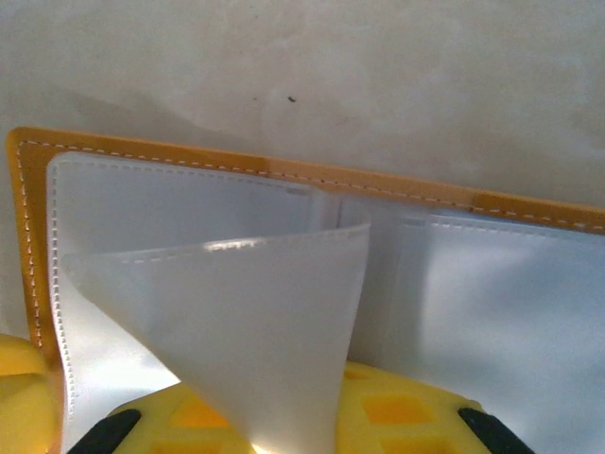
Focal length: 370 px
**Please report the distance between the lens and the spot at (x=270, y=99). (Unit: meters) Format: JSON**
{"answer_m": 0.080}

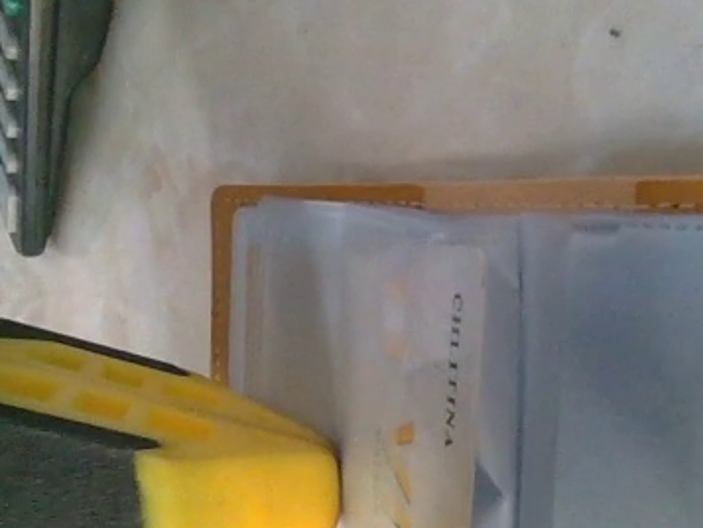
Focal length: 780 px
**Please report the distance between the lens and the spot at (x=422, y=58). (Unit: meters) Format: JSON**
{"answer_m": 0.131}

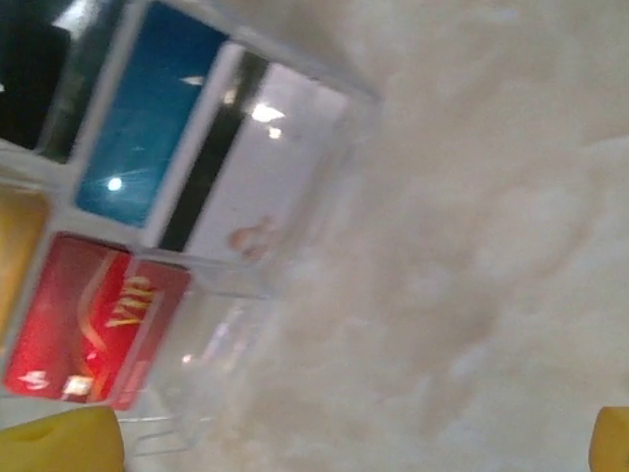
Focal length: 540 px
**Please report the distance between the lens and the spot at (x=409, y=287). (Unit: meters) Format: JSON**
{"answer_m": 0.193}

